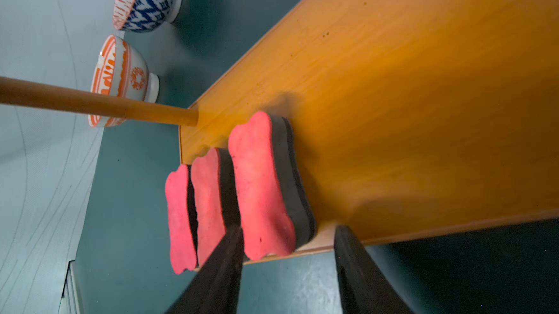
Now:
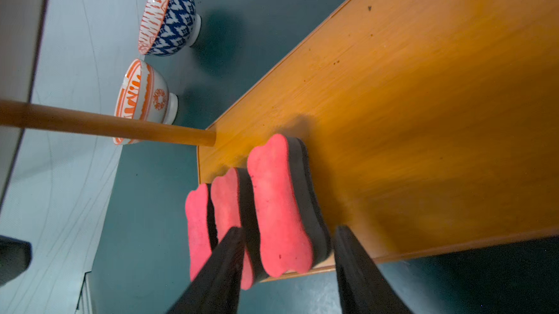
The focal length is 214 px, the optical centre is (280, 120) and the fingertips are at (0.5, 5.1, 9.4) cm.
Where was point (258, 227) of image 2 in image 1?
[239, 209]
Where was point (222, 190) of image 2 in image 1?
[202, 171]
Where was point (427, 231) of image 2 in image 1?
[414, 213]
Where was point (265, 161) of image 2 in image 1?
[247, 141]
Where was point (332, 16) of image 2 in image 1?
out of view
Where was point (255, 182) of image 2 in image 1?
[236, 163]
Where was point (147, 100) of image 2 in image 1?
[123, 79]
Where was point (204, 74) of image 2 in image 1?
[186, 53]
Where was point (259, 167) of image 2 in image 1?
[240, 147]
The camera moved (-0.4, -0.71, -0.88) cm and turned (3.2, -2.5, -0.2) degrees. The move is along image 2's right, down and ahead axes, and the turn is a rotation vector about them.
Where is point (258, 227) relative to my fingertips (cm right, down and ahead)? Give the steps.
In image 1: (239, 209)
Lens distortion: small, but non-square pixels can throw off triangulation
Depth by eye ~ 12.7 cm
Right of the camera ~ -1.3 cm
Down from the camera ~ 5.9 cm
From the fingertips = (right, down, depth) - fingertips = (-1.3, 5.9, 12.7) - (0.5, 5.1, 9.4) = (-1.8, 0.8, 3.3) cm
Would closing now pinch that exact spot? no
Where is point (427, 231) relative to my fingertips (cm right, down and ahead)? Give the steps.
In image 1: (414, 213)
Lens distortion: small
Without the rotation = (414, 213) rotated by (-3.2, 2.5, 0.2) degrees = (431, 231)
Parallax in x = 431 - 427 = 4 px, too small to triangulate
Depth by eye ~ 9.5 cm
Right of the camera ~ 6.5 cm
Down from the camera ~ 4.6 cm
From the fingertips = (right, down, depth) - fingertips = (6.5, 4.6, 9.5) - (0.5, 5.1, 9.4) = (6.0, -0.5, 0.1) cm
Would closing now pinch that exact spot? no
